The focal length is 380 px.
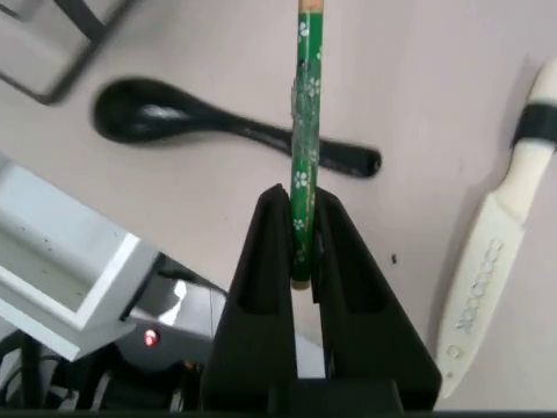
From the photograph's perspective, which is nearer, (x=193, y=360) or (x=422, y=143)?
(x=422, y=143)

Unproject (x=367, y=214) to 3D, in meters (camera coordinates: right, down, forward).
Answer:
(0.053, 0.003, 0.229)

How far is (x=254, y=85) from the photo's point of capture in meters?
0.236

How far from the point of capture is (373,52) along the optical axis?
24.7 centimetres

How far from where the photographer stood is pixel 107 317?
535 millimetres

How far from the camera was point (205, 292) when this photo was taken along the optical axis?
0.735 m

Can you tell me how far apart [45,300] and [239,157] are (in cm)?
39.4

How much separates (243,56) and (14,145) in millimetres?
148

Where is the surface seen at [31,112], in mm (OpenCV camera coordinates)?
(-148, -58, 224)

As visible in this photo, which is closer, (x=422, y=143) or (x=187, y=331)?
(x=422, y=143)

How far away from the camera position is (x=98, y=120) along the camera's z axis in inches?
8.49

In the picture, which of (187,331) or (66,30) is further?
(187,331)

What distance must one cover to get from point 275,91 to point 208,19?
65 millimetres

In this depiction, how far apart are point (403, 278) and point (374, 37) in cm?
15.5

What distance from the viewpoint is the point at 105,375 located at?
2.438 ft

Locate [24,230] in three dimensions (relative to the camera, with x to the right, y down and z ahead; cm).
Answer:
(-41.9, 3.6, 61.5)

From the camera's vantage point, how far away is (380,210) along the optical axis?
9.03 inches

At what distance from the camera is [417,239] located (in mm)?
228

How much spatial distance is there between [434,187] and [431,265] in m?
0.048

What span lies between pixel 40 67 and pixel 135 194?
0.317 ft

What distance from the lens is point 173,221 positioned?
219mm
